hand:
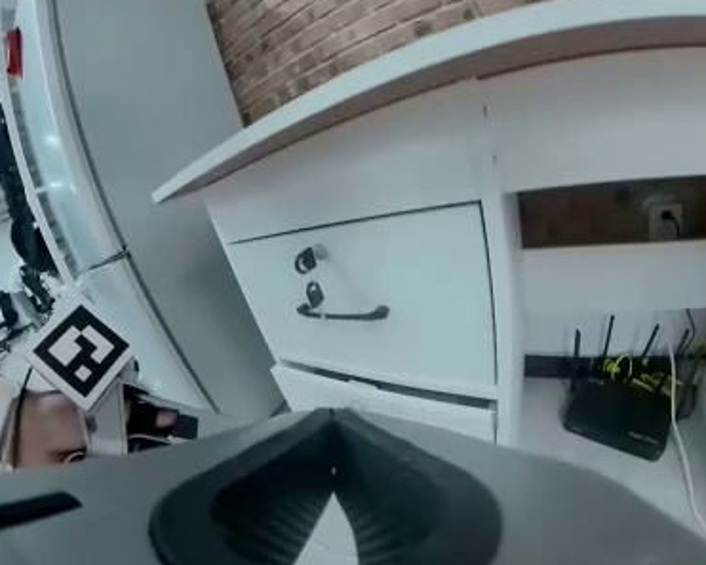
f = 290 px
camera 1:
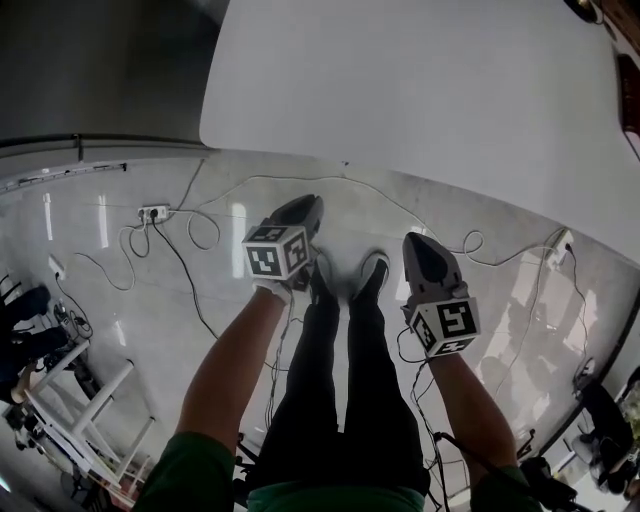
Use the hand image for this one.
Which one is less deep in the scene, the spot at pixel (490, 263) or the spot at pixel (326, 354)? The spot at pixel (490, 263)
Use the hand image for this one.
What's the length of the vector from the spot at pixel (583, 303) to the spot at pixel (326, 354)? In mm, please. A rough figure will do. Approximately 594 mm
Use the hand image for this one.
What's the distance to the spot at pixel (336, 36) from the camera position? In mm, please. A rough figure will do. Approximately 623 mm
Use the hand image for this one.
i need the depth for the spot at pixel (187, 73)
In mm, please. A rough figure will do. Approximately 634 mm
